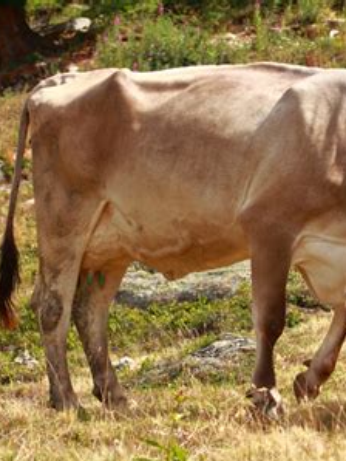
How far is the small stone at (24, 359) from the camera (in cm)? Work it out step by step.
Endpoints: (15, 356), (39, 364)
Physical size: about 23.9 cm
Apparent size = sqrt((39 - 15)^2 + (364 - 356)^2) = 25 px
Focal length: about 1500 px
Distance = focal length * physical size / apparent size = 1500 * 23.9 / 25 = 1434.0 cm
